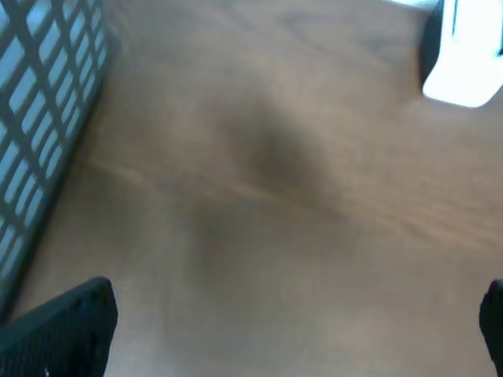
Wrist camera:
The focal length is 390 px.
### What's the camera's distance to the white barcode scanner?
Options: 44 cm | 5 cm | 21 cm | 10 cm
44 cm

### With respect to the gripper, is the white barcode scanner located on the left or on the right?
Options: right | left
right

